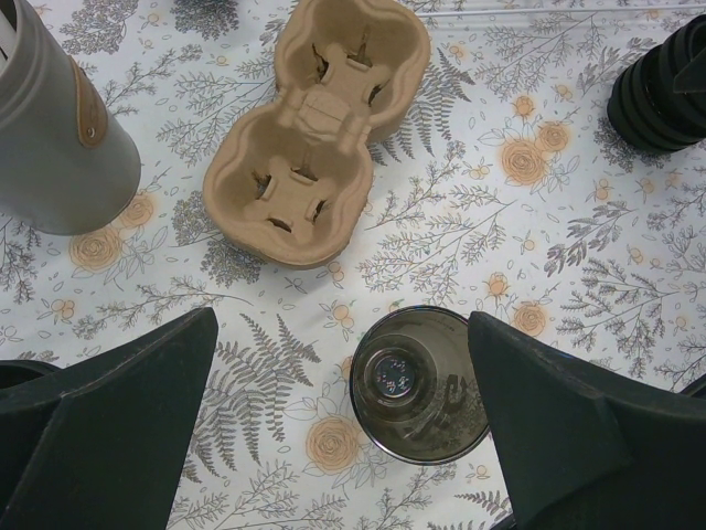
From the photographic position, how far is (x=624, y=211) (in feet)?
1.274

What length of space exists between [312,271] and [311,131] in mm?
108

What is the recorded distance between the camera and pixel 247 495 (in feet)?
1.020

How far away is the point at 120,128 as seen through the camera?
0.333 m

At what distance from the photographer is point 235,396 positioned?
0.324 meters

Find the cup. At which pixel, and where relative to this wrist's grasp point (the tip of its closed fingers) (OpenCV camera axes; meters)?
(419, 387), offset (0.059, 0.073, 0.184)

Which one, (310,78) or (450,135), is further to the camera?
(450,135)

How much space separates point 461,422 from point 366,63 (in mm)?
286

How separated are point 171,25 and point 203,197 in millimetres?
203

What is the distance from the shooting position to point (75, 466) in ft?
0.240

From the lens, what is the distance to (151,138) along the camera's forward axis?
358 mm

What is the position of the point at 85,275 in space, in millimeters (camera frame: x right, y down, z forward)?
(-200, 5, 331)

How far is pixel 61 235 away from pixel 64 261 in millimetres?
21

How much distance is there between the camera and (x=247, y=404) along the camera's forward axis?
323 mm

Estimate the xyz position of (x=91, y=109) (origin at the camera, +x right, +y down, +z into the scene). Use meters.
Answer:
(-0.156, -0.098, 0.263)

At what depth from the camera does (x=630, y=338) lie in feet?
1.195

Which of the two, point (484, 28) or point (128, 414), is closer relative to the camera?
point (128, 414)

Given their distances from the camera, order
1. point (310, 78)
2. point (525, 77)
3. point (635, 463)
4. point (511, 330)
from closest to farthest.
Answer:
point (635, 463), point (511, 330), point (310, 78), point (525, 77)
